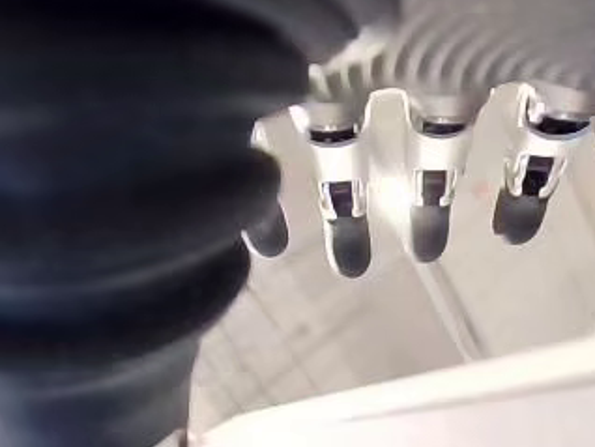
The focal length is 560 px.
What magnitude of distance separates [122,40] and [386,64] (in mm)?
53

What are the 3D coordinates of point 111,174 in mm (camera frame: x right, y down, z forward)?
(-16, -4, 56)

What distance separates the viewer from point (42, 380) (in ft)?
0.211

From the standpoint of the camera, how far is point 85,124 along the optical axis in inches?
2.01

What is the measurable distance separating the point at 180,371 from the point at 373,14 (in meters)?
0.053

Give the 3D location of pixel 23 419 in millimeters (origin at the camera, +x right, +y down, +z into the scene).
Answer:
(-32, 23, 69)

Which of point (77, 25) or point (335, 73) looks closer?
point (77, 25)

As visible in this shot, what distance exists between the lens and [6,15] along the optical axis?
0.044m

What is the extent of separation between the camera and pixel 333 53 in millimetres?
69

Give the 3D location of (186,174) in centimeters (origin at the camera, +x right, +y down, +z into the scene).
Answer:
(-1.0, -0.4, 6.0)

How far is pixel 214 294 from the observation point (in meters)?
0.070

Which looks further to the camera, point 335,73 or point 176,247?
point 335,73

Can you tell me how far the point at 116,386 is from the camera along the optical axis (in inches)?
2.82

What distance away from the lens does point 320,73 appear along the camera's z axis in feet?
0.334

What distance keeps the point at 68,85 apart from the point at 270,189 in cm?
2.4

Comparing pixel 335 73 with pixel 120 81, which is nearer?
pixel 120 81

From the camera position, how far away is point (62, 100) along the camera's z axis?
48mm

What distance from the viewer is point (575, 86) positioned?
10.3cm

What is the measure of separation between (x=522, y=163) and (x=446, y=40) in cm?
9.7

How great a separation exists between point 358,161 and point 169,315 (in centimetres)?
11.7

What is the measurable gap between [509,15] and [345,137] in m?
0.083
